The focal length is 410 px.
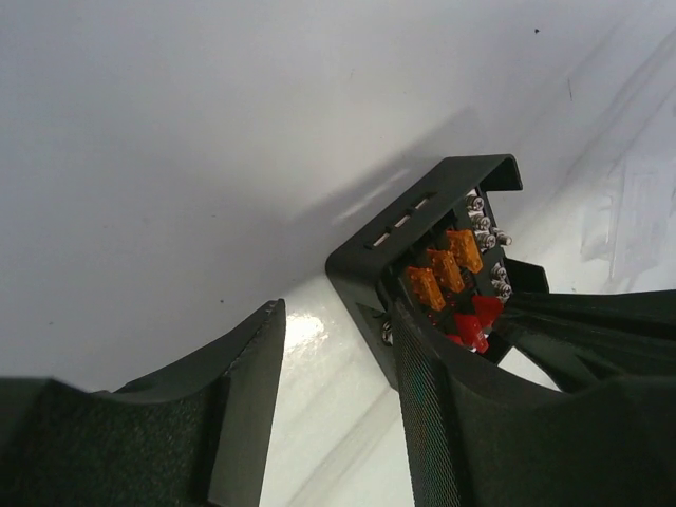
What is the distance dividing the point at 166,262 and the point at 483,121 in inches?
6.36

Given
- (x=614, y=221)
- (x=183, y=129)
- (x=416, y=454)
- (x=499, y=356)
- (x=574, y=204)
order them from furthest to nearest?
(x=614, y=221) → (x=574, y=204) → (x=499, y=356) → (x=183, y=129) → (x=416, y=454)

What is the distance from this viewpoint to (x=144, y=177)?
0.123 meters

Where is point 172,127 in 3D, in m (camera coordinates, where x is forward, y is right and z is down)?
(0.125, -0.050, -0.039)

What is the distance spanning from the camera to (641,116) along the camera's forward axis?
306mm

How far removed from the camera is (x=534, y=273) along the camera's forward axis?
0.647 ft

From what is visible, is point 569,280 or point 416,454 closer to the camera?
point 416,454

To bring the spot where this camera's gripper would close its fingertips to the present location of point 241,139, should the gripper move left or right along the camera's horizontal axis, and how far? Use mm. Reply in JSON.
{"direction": "left", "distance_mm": 26}

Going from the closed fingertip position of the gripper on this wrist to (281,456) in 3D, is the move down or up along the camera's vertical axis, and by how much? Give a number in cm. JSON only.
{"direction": "down", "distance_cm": 6.5}

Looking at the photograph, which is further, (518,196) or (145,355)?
(518,196)

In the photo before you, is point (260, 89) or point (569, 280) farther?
point (569, 280)

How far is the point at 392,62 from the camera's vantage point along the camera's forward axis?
167 millimetres

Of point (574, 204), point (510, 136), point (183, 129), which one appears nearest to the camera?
point (183, 129)

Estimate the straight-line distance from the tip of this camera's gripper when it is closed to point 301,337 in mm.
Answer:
23

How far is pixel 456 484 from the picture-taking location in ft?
0.215

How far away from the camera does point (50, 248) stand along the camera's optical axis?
113 millimetres

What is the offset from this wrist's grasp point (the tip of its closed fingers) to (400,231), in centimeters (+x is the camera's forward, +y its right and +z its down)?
(0.2, 2.9, -2.6)

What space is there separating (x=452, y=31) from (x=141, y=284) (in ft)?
0.544

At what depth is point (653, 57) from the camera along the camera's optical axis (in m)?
0.300

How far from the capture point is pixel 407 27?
0.553ft

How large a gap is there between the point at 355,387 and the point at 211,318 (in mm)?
78

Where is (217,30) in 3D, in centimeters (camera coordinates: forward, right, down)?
(12.7, -3.8, -7.0)

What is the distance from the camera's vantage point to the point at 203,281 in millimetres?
139

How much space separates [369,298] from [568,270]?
0.202 meters

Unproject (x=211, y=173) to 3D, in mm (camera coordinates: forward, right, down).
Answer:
(134, -41, -26)

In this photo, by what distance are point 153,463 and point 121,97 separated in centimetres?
10.1

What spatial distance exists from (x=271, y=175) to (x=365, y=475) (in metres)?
0.152
